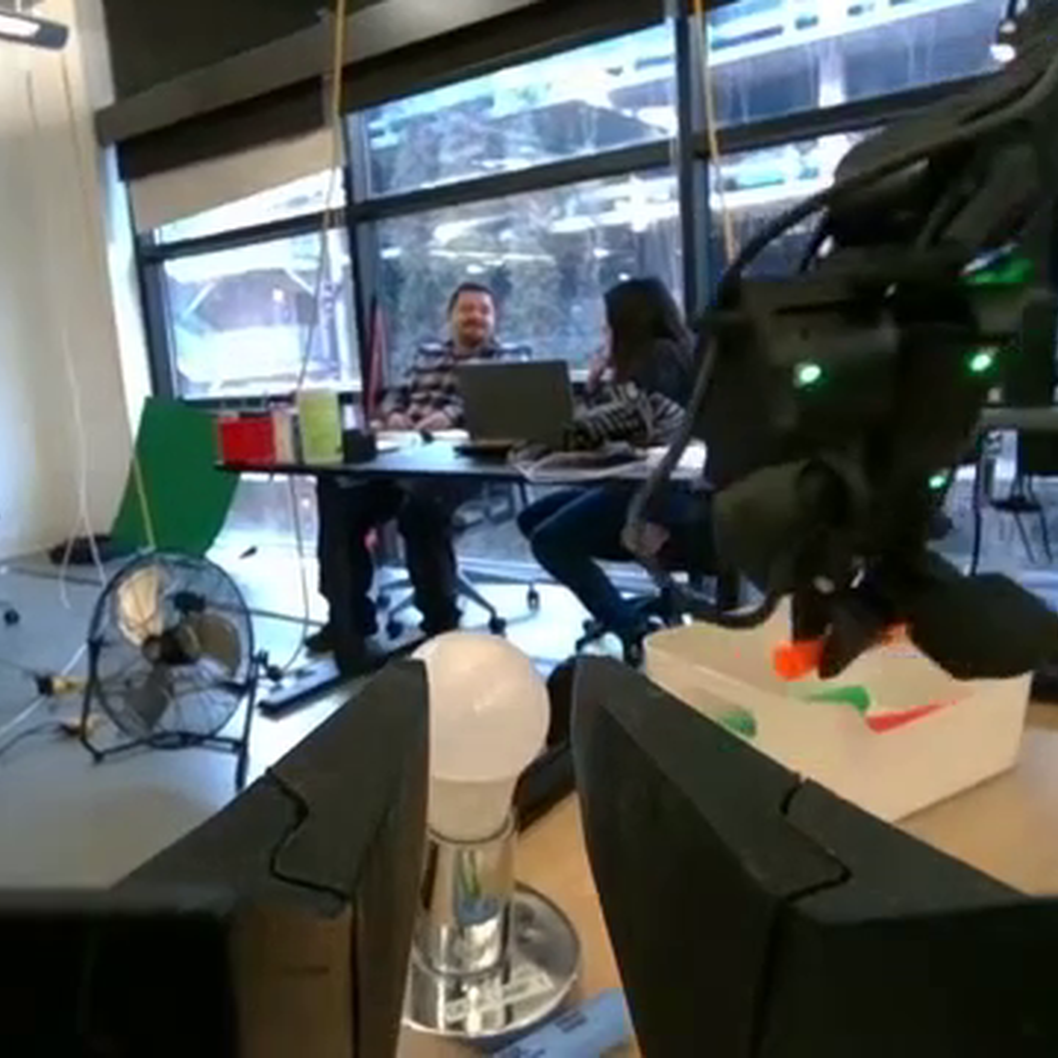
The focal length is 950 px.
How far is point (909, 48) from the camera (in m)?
2.96
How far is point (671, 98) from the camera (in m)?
3.36
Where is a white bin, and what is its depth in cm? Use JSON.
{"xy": [897, 733], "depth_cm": 46.7}
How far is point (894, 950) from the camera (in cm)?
4.6
